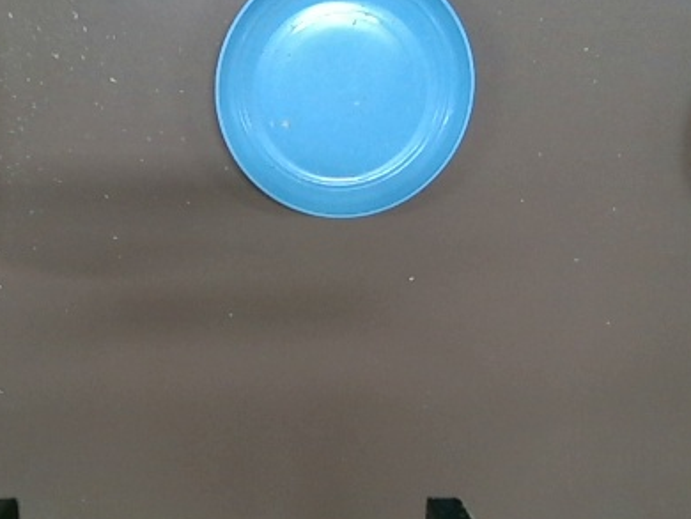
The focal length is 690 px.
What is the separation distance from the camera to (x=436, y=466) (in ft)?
2.232

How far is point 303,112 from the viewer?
0.543 metres

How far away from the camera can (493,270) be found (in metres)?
0.622

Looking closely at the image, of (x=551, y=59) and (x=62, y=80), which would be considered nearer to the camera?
(x=62, y=80)

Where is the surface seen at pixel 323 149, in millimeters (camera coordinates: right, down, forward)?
(-19, -89, 555)

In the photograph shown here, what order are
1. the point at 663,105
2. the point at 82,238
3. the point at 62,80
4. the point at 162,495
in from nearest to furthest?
the point at 62,80, the point at 82,238, the point at 663,105, the point at 162,495

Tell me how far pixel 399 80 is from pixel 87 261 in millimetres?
296

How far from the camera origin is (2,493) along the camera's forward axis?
2.027 ft

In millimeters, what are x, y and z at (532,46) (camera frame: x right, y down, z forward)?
(148, -170, 564)

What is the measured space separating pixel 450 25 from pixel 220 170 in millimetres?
210

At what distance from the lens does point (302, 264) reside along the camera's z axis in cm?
59.3

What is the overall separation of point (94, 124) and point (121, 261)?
116 millimetres

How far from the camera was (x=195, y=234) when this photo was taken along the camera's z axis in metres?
0.568

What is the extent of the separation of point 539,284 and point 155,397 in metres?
0.360

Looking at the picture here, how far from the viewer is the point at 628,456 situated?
710 millimetres

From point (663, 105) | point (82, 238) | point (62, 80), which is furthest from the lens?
point (663, 105)

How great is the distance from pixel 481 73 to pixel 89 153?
32.1cm

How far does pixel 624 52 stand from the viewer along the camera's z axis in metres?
0.579

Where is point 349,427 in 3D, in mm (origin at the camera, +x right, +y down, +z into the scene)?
(3, 158, 652)

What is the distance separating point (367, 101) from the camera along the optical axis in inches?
21.58

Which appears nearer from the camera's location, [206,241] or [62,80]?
[62,80]

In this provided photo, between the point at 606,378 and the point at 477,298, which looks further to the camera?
the point at 606,378

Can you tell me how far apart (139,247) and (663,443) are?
54.1 centimetres
